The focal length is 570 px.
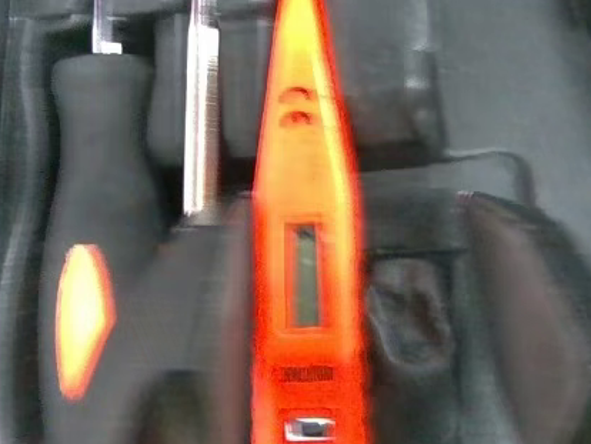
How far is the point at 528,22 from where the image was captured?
0.115 metres

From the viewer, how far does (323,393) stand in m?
0.088

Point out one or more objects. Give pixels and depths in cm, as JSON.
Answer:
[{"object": "small orange screwdriver", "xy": [306, 253], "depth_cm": 9.1}]

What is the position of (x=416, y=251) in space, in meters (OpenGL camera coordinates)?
(0.023, -0.006, -0.108)

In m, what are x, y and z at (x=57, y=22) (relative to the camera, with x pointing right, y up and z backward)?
(-0.049, 0.041, -0.114)

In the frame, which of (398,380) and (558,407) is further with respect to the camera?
(398,380)

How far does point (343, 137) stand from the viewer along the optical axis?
99mm

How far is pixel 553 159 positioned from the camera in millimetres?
111

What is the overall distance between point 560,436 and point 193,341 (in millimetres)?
46

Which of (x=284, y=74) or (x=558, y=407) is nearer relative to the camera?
(x=558, y=407)

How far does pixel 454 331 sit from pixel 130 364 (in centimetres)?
5.9

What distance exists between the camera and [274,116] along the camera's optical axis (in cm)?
9.8

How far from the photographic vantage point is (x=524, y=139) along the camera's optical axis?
11.3 centimetres

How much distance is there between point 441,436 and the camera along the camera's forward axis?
0.094 meters

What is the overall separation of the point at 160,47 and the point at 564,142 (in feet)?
0.274

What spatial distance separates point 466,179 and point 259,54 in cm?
4.7

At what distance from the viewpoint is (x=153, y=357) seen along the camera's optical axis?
0.066 m
